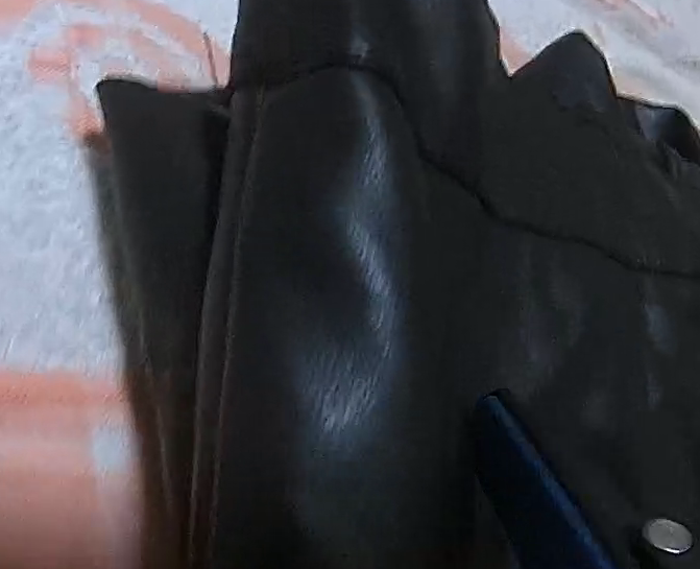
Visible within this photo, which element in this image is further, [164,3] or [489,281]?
[164,3]

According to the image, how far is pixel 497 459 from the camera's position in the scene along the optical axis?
0.110 meters

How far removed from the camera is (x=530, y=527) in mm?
97

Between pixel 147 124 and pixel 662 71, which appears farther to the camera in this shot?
pixel 662 71

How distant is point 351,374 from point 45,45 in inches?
4.29

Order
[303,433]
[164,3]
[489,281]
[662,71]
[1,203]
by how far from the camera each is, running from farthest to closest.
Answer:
[662,71], [164,3], [489,281], [1,203], [303,433]

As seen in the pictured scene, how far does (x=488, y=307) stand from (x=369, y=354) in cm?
4.8

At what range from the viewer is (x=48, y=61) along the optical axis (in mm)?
135

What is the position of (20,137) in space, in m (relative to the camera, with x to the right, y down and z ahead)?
(-0.071, -0.032, 0.125)

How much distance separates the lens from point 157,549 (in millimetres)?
115

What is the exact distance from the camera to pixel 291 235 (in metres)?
0.102

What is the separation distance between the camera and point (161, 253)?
0.118 m

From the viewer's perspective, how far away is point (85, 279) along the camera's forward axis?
0.124 metres

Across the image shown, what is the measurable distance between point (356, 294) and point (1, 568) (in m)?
0.080

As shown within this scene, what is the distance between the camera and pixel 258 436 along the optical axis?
0.095 meters

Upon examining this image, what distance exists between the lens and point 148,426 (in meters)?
0.123

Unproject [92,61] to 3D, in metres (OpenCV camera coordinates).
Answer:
(-0.062, -0.055, 0.143)

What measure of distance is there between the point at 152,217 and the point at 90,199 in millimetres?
22

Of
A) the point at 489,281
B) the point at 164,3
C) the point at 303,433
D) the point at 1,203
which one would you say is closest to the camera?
the point at 303,433

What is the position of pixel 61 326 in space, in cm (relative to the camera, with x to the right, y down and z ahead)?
(-5.7, 0.9, 11.8)
